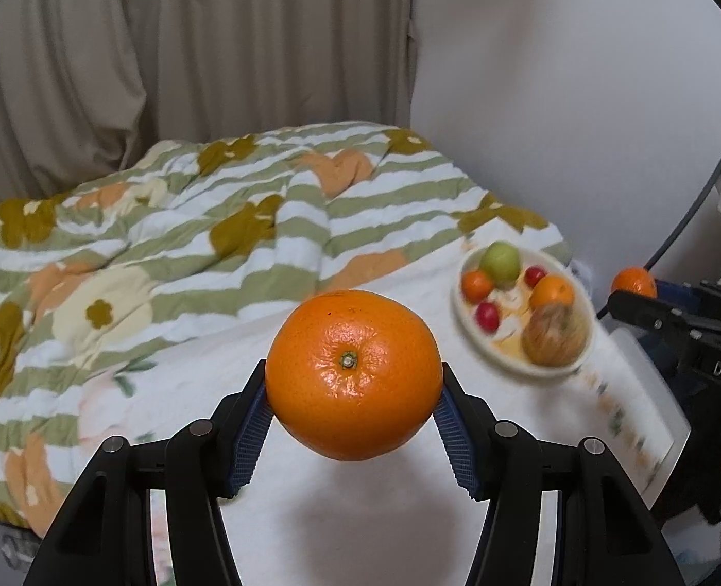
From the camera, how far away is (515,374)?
0.314m

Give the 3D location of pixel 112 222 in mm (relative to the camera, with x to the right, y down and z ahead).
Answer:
(-672, -186, 653)

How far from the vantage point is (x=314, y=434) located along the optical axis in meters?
0.083

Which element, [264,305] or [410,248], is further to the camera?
[410,248]

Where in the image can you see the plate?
(470, 321)

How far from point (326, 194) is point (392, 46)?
0.882 metres

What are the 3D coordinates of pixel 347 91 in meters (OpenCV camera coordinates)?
(-0.055, -0.919, 1.242)

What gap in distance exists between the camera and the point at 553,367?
0.931ft

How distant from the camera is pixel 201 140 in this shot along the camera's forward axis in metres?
1.106

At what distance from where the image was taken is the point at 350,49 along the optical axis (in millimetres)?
1074

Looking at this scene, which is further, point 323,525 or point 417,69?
point 417,69

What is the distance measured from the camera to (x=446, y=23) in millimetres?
832

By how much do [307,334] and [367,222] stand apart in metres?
0.707

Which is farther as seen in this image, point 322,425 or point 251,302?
point 251,302

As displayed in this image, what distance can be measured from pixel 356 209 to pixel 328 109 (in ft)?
2.533

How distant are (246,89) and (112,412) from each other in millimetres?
1246

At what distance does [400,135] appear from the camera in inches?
42.58

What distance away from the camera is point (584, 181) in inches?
26.99
